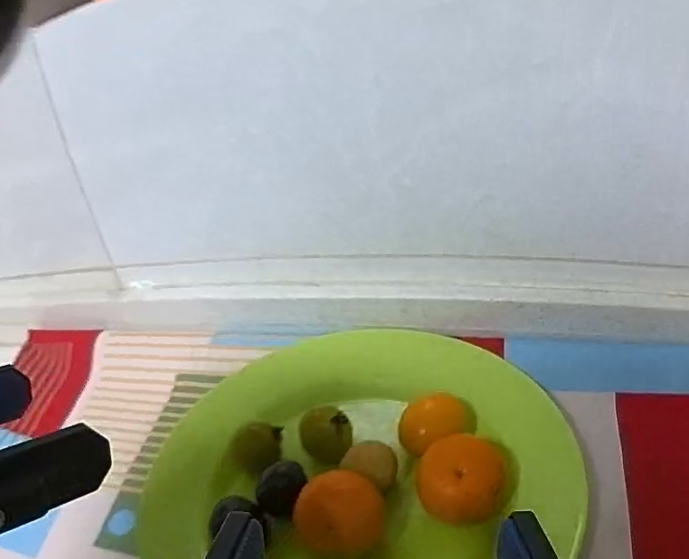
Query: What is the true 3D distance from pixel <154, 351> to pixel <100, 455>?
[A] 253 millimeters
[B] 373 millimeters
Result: [A]
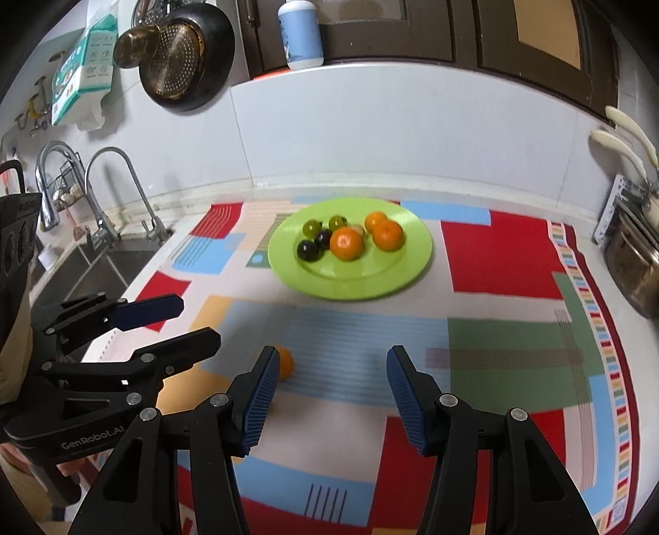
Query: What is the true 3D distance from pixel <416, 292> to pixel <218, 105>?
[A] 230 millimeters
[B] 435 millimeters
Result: [B]
